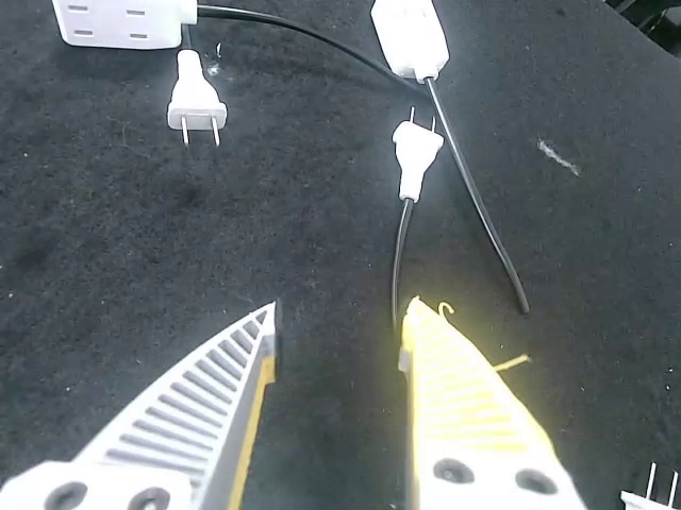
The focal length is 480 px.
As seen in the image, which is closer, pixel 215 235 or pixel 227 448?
pixel 227 448

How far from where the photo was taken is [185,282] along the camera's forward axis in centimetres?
18.2

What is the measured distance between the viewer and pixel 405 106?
0.252m

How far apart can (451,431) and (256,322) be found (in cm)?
5.2

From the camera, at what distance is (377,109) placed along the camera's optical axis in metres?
0.245

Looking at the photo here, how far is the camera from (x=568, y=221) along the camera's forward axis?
0.258 metres

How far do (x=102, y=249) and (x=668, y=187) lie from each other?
316 millimetres

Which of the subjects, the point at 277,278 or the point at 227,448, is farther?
the point at 277,278

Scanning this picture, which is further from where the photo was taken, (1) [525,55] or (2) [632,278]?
(1) [525,55]

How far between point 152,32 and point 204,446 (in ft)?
0.610

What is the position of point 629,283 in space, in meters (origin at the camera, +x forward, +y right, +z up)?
(0.254, 0.157, -0.018)

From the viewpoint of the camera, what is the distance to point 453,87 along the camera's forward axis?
0.271m

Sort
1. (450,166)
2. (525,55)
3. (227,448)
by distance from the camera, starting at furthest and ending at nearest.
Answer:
(525,55)
(450,166)
(227,448)

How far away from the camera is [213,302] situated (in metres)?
0.182

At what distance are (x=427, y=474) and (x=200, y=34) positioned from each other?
218mm

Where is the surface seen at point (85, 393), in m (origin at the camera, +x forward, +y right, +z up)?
(0.158, -0.079, -0.047)

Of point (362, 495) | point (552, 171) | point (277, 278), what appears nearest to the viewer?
point (362, 495)

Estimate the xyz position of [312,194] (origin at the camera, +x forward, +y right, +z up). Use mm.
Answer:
(214, -7, 24)

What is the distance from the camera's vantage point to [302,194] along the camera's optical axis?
0.212 meters

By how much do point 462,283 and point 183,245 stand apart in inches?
4.85

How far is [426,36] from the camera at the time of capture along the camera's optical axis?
0.830ft

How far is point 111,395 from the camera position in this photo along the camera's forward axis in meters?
0.160

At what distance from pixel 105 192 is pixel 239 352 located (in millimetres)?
112
